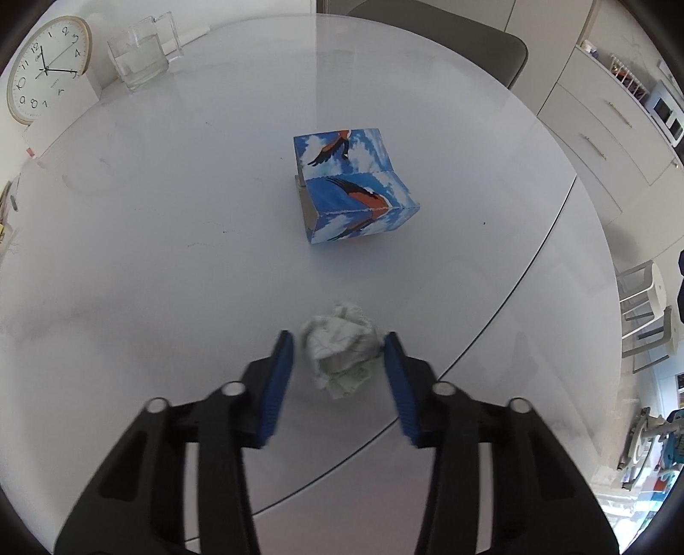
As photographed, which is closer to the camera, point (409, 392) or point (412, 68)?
point (409, 392)

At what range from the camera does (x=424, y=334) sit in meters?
0.133

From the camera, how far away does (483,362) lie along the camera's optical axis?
128 mm

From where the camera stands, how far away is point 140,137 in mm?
193

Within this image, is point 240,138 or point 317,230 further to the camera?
point 240,138

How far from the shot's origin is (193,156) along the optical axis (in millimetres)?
178

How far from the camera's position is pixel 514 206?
0.171 m

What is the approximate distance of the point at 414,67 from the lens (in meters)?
0.256

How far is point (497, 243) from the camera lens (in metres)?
0.157

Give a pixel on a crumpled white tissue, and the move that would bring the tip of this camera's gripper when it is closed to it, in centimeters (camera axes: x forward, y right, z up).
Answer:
(339,346), offset (-2.4, 0.1, 0.6)

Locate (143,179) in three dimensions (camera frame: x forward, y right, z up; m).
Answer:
(0.169, -0.166, 0.084)

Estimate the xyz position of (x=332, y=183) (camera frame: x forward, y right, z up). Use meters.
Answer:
(0.118, -0.002, 0.044)

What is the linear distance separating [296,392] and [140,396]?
0.098 metres

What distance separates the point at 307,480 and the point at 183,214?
0.181 metres

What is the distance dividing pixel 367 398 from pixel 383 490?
0.054 metres

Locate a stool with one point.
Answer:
(644, 312)

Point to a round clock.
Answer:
[46,68]

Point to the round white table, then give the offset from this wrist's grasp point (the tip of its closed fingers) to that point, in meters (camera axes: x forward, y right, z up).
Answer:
(170, 255), offset (0.014, -0.106, 0.049)

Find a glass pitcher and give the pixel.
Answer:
[141, 56]

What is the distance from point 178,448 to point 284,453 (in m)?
0.066

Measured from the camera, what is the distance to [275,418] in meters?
0.077
